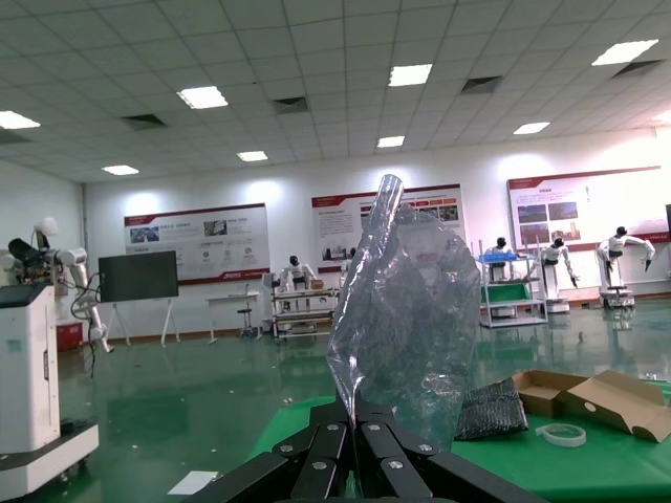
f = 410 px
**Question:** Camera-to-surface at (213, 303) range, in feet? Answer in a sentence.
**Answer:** The distance from the camera to the surface at (213, 303) is 27.8 feet.

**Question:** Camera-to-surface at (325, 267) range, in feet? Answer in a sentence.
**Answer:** The distance from the camera to the surface at (325, 267) is 29.0 feet.

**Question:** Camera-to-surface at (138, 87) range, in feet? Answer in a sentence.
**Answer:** The distance from the camera to the surface at (138, 87) is 17.5 feet.

